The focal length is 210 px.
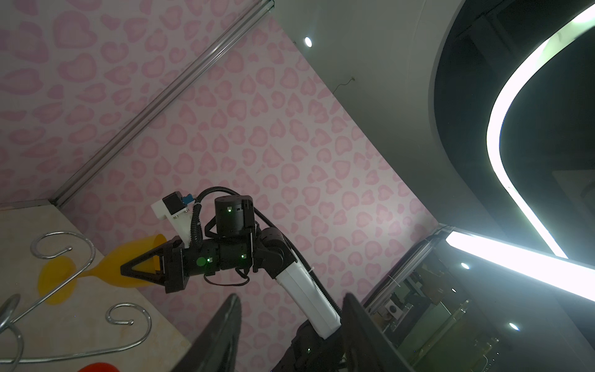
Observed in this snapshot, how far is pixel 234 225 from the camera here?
1.223ft

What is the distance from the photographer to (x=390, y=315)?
2.562ft

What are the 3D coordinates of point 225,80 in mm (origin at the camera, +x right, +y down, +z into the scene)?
(-228, -353, 744)

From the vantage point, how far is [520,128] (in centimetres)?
167.3

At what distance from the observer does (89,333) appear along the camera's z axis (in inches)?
19.37

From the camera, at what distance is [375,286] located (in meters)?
0.825

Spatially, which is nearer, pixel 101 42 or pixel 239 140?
pixel 101 42

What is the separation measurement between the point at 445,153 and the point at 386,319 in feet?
7.012

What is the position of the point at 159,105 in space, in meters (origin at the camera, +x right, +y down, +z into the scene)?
(-0.438, -0.252, 0.698)

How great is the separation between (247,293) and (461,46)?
2.515 m

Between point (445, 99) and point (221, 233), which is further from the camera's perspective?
point (445, 99)

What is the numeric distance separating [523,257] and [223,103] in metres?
0.973

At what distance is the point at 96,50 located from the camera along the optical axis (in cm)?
45.4

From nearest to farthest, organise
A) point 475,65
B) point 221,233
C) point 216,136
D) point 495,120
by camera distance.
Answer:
1. point 221,233
2. point 216,136
3. point 495,120
4. point 475,65

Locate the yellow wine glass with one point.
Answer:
(106, 273)

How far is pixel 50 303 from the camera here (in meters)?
0.471

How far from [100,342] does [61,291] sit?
14.9 cm

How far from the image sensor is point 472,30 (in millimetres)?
1708
